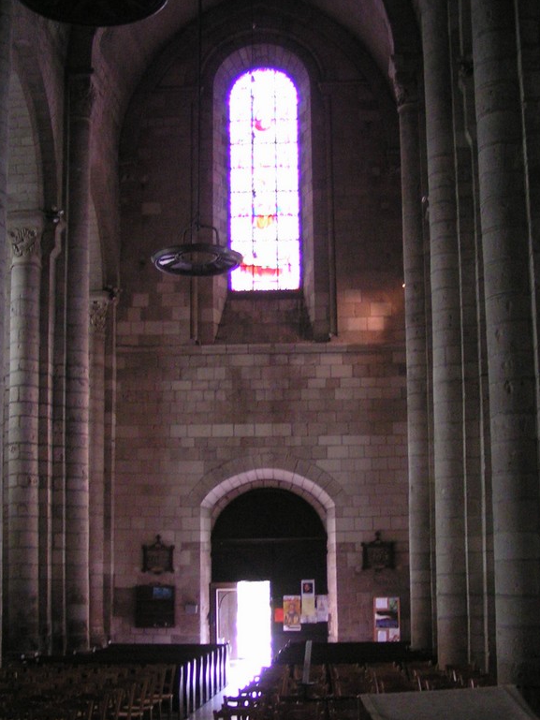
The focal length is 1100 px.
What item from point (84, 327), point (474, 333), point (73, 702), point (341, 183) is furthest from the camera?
point (341, 183)

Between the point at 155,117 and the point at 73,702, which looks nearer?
the point at 73,702

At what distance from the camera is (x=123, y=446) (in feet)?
89.4

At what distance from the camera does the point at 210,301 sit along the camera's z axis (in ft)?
90.7

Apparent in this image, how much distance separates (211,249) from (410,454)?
560 cm

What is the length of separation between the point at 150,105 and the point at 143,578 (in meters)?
12.1

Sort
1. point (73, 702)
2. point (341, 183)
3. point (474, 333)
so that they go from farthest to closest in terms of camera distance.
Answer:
point (341, 183) > point (474, 333) > point (73, 702)

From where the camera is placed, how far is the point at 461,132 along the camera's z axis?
17120 millimetres

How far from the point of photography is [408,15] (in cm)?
2323

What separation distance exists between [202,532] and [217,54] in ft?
40.4

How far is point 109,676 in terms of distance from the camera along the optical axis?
13659mm

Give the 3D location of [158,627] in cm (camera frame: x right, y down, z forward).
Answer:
(-268, 644, 2641)

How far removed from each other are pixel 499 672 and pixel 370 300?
54.4 ft

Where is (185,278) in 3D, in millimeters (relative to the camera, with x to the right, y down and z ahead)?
(-2106, -2033, 27770)

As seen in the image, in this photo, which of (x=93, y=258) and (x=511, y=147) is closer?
(x=511, y=147)

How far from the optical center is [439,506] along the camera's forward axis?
17.3 meters

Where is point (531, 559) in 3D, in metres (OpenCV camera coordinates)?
(2.71, 2.07, 11.37)

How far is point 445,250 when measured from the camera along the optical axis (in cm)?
1741

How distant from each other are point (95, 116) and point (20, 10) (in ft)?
18.2

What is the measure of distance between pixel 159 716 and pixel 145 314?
1495 centimetres

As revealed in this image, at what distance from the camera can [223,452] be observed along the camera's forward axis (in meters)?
27.1

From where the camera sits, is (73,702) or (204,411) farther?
(204,411)

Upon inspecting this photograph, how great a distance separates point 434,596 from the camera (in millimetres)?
20215
